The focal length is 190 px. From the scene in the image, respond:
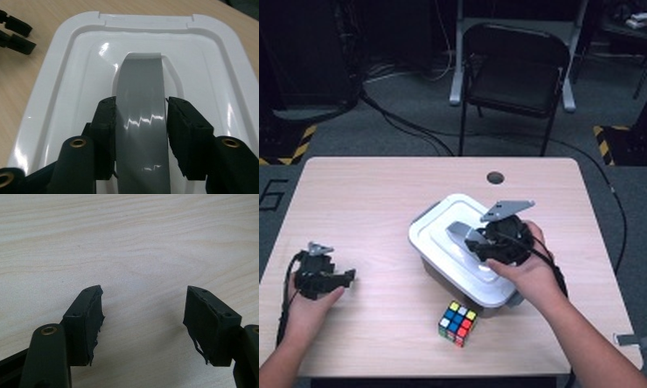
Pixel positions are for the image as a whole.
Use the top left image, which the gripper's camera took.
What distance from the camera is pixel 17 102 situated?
0.938 ft

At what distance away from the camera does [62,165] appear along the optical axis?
0.06 m

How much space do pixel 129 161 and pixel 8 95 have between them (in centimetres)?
27.9

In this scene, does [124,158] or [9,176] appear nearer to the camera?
[9,176]

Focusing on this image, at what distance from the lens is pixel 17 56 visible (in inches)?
13.19

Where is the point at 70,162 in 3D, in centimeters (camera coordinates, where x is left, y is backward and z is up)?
(1.9, -6.1, -2.1)

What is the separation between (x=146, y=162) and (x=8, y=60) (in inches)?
13.41

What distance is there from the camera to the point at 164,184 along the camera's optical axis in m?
0.09

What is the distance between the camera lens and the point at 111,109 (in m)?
0.09

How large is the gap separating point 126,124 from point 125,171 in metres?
0.02

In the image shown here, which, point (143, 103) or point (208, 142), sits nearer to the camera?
point (208, 142)

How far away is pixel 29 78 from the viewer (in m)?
0.31

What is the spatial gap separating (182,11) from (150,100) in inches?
14.86

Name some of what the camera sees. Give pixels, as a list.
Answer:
- grey arched handle [142,69]

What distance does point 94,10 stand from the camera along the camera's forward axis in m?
0.41

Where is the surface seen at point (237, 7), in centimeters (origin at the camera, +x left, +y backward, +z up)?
(-82.0, -145.9, 68.2)

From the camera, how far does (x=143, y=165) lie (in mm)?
87

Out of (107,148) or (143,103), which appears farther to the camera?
(143,103)
